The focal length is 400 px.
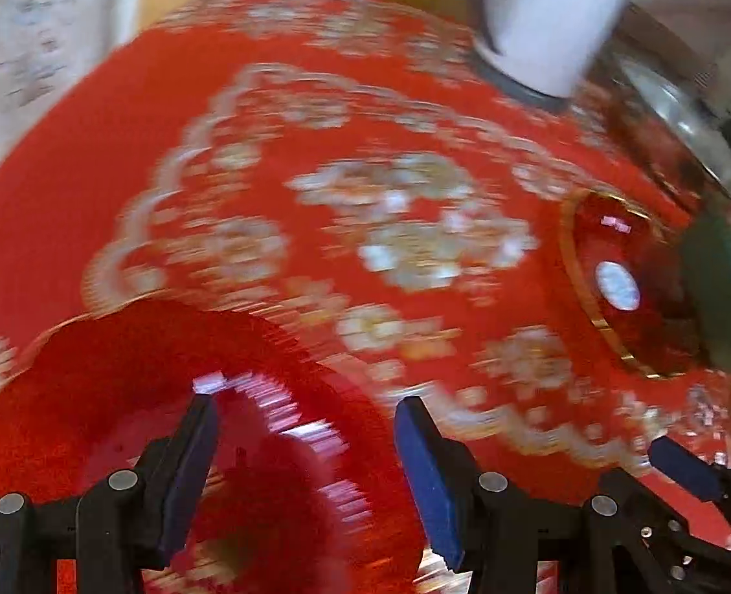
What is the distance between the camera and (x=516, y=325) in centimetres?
24.3

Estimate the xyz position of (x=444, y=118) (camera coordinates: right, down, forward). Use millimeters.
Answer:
(75, -160, 331)

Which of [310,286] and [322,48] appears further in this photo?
[322,48]

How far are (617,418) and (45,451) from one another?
1.108 ft

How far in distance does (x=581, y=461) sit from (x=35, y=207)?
408 millimetres

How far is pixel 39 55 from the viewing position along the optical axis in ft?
1.258

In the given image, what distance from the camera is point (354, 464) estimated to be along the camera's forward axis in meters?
0.175

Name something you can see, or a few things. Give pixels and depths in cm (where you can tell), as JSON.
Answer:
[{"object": "red floral table", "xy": [375, 159], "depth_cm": 28.4}, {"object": "big scalloped red plate", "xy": [207, 508]}]

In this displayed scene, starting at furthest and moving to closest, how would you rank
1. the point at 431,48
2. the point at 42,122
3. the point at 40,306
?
the point at 431,48
the point at 42,122
the point at 40,306

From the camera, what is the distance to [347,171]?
272 millimetres

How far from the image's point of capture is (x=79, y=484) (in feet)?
0.463

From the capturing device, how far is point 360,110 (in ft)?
1.021

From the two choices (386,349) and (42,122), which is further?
(42,122)

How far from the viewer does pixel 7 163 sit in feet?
0.727

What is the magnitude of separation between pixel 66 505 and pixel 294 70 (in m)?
0.372

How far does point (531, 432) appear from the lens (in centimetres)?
21.1

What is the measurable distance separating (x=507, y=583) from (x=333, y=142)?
28.9 cm

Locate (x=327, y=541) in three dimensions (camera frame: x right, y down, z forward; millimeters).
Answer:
(-14, 114, 162)
